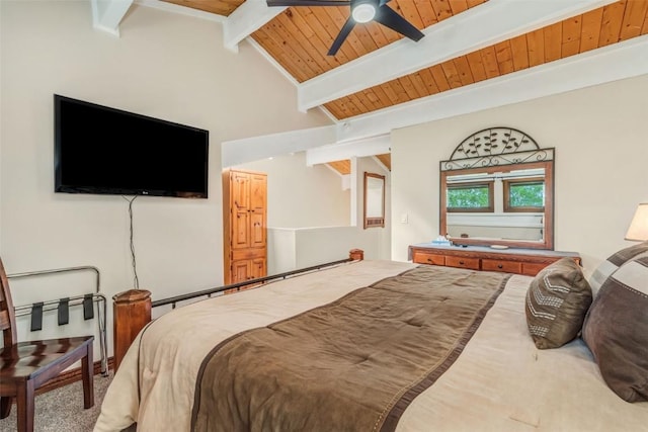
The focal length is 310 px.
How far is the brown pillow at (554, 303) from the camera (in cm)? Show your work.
Opposite edges: (559, 259), (559, 347)
Actual size ≈ 31.1 cm
Size in pixels = 347 − 259 = 88 px
Distance from the camera = focal length × actual size / size in pixels = 310 × 31.1 / 88 = 109.6 cm
